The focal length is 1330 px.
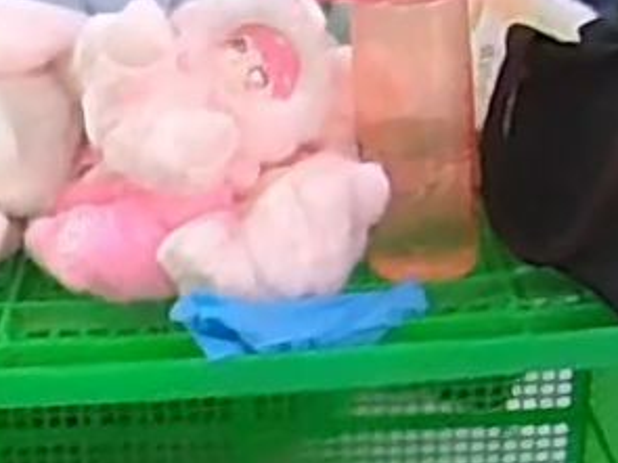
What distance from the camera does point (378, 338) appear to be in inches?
28.97

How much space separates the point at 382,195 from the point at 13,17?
0.259 meters

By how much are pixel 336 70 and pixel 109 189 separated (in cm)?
16.1

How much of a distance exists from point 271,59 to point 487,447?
2.505 feet

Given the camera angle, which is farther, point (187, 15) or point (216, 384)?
point (187, 15)

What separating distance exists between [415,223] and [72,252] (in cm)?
21.2

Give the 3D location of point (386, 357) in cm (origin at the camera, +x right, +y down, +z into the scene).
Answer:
(4.3, 6.9, 73.2)

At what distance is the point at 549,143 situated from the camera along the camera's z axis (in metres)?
0.823

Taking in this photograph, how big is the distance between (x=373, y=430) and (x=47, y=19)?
74.5 centimetres

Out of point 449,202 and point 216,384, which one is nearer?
point 216,384

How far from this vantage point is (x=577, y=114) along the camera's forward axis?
0.798 m

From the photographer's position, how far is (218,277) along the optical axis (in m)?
0.753

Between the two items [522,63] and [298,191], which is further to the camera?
[522,63]

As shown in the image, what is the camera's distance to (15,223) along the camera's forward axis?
0.819 metres

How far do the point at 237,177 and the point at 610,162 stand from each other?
0.712ft

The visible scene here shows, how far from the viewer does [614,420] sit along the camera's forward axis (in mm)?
1311

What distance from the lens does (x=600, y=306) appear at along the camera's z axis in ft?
2.389

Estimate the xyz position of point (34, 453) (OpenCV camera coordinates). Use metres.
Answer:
(-0.285, 0.231, 1.397)

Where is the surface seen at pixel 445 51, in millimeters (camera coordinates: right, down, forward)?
(81, -107, 793)

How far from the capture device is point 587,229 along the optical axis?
2.520ft

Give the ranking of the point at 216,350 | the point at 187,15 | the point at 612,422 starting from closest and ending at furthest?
the point at 216,350 → the point at 187,15 → the point at 612,422

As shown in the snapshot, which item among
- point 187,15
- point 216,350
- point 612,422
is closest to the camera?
point 216,350

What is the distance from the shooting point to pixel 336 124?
85.1 cm
